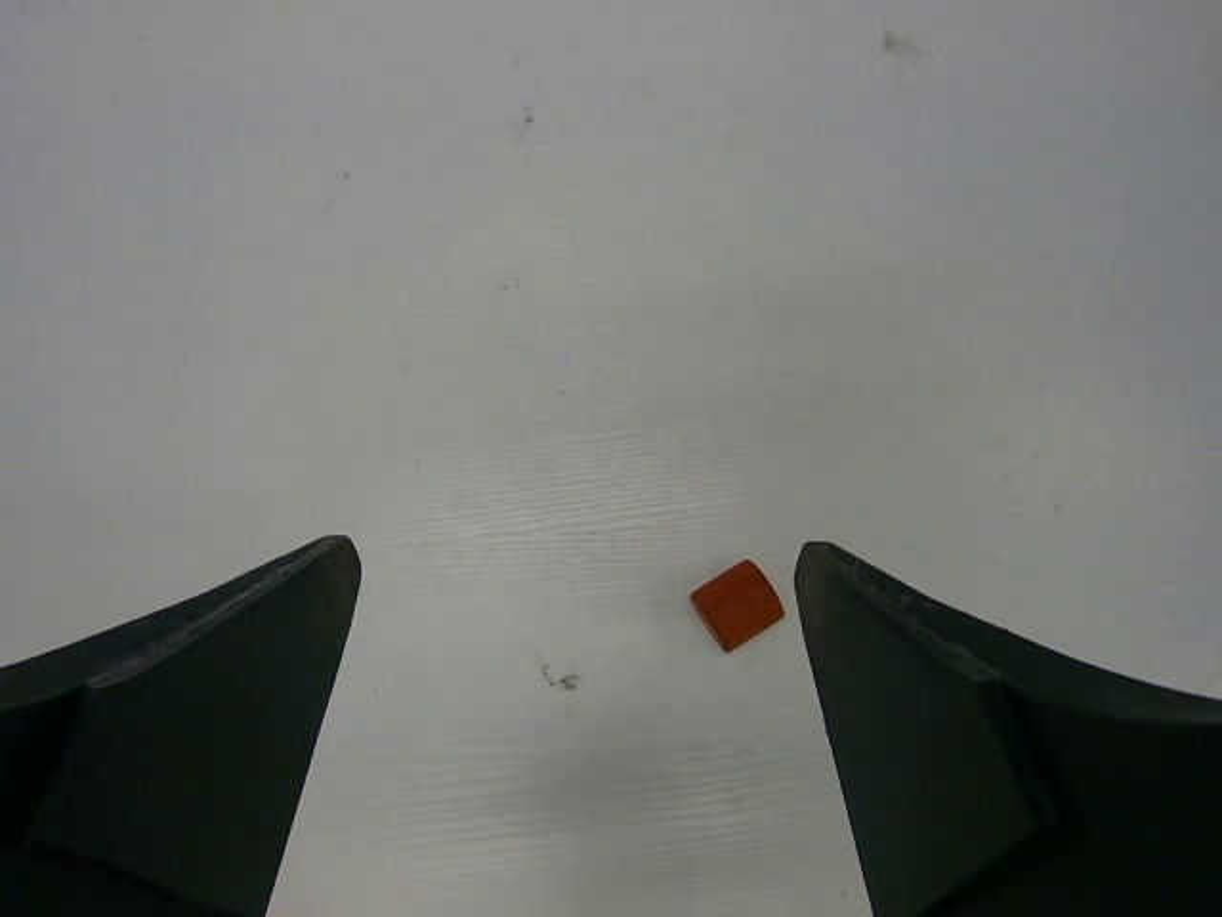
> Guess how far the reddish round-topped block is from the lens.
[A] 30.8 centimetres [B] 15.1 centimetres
A
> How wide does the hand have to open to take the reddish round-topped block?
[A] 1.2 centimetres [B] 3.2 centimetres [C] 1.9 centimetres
B
